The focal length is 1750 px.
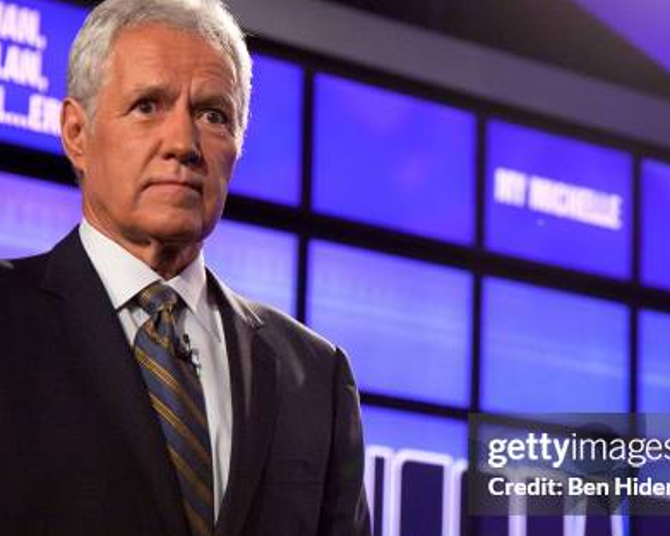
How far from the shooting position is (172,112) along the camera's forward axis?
6.23ft

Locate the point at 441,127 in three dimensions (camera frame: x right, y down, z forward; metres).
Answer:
(0.39, -0.52, 6.48)

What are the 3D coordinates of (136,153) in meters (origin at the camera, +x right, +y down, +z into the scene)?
(-0.21, -0.12, 1.88)

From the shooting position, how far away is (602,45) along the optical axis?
7487 millimetres

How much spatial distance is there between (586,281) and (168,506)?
202 inches

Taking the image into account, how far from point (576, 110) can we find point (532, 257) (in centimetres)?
66

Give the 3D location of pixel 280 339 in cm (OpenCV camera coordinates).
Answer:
(-6, 8, 198)

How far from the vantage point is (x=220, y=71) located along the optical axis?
1.93 meters

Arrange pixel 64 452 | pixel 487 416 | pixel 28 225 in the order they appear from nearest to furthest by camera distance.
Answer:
pixel 64 452 < pixel 28 225 < pixel 487 416

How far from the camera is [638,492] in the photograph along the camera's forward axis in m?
6.58

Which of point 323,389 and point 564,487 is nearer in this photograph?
point 323,389

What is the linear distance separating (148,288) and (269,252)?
403 cm

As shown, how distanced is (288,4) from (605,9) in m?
1.96

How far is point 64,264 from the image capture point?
191 cm

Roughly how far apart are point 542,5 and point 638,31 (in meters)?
0.54

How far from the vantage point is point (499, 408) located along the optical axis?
6.40 metres

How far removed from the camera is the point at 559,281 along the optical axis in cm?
665

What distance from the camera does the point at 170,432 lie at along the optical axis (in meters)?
1.80

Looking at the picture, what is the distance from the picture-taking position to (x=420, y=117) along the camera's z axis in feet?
21.1

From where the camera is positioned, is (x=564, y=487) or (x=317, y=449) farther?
(x=564, y=487)

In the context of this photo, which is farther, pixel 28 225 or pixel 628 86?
pixel 628 86

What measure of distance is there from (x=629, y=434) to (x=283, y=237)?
1.61 m

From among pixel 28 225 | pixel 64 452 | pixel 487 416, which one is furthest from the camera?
pixel 487 416
